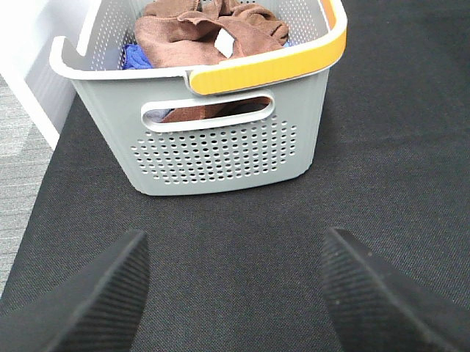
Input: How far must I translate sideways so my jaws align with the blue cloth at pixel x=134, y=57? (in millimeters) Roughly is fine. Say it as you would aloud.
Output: Left one hundred thirty-one millimetres.
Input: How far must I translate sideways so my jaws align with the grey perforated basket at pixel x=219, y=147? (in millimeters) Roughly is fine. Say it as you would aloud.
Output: Left ten millimetres.
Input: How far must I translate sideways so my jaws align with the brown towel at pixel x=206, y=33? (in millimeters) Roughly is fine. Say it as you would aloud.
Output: Left thirty-two millimetres.
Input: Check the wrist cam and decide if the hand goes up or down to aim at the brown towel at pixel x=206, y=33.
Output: Up.
